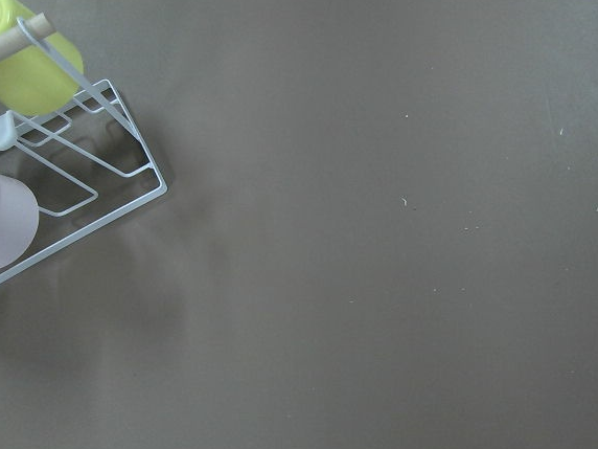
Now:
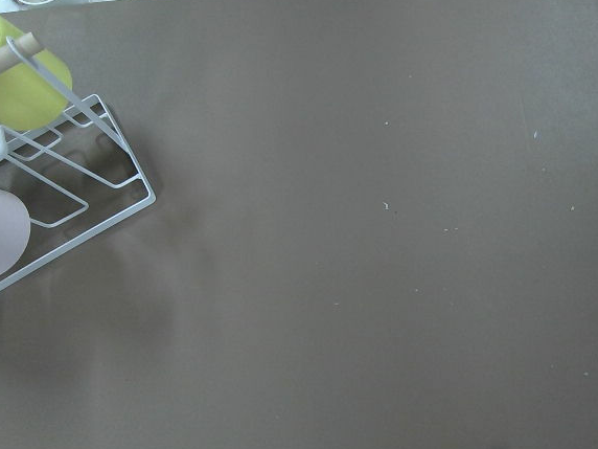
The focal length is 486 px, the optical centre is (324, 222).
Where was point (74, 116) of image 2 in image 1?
[84, 101]
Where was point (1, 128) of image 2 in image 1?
[10, 113]
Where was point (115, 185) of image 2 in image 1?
[125, 174]
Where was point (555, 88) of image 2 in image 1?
[583, 83]
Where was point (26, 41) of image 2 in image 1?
[38, 22]
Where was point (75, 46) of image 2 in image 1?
[86, 29]
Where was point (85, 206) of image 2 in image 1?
[94, 195]
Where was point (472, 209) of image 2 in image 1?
[493, 208]
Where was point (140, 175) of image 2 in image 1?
[151, 164]
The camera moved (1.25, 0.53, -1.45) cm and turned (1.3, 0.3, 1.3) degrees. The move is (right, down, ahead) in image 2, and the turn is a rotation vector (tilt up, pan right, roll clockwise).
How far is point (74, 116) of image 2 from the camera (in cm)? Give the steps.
In image 1: (84, 101)
Lens distortion: small
With the camera's turn undone = (84, 101) rotated by (-1.3, -0.3, -1.3) degrees = (80, 118)
Disparity in x = 80 - 74 = 6 px, too small to triangulate
Depth by eye ~ 50.6 cm
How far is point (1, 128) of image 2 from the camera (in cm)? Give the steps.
In image 1: (10, 113)
Lens distortion: small
With the camera's turn undone = (10, 113) rotated by (-1.3, -0.3, -1.3) degrees = (6, 131)
Disparity in x = 6 - 1 = 5 px, too small to triangulate
Depth by eye ~ 33.3 cm
